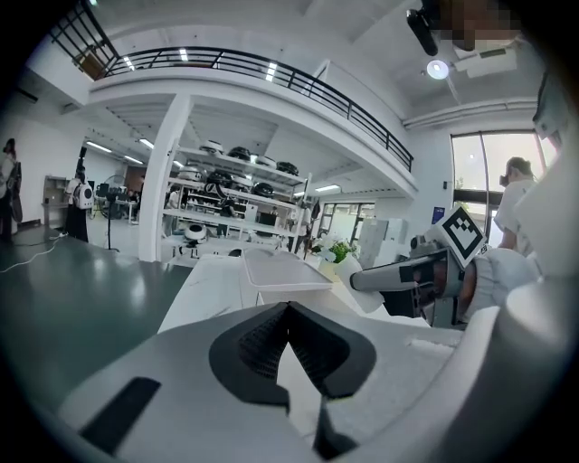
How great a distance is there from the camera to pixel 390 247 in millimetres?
3189

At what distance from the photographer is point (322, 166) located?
3.320m

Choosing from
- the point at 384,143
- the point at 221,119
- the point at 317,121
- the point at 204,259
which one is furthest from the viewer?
the point at 384,143

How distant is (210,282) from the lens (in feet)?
1.134

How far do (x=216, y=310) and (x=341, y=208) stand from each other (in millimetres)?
5788

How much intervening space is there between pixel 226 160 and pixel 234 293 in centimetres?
181.1

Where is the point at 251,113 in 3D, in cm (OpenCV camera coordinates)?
(-51.6, -168.5, 153.5)

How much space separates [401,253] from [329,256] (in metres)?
3.856

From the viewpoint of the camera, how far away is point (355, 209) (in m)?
4.862

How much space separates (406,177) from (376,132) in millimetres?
1258

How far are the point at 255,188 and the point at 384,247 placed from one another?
3.611 meters

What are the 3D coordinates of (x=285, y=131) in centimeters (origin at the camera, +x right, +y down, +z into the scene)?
(-5.6, -180.8, 211.6)

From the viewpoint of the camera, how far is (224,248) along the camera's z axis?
1.865 m

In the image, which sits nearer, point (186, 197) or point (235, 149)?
point (235, 149)

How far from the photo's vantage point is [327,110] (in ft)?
5.369

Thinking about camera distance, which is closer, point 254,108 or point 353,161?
point 254,108

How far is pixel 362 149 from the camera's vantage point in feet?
6.677

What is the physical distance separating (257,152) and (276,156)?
53.7 centimetres

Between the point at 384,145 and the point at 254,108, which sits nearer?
the point at 254,108

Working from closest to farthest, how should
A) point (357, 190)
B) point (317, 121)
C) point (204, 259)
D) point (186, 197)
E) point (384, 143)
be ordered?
point (204, 259) → point (317, 121) → point (384, 143) → point (357, 190) → point (186, 197)

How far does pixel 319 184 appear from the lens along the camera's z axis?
4434 millimetres

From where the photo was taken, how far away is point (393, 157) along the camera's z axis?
224.3cm

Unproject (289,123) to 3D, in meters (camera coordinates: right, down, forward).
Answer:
(0.020, -1.579, 1.666)
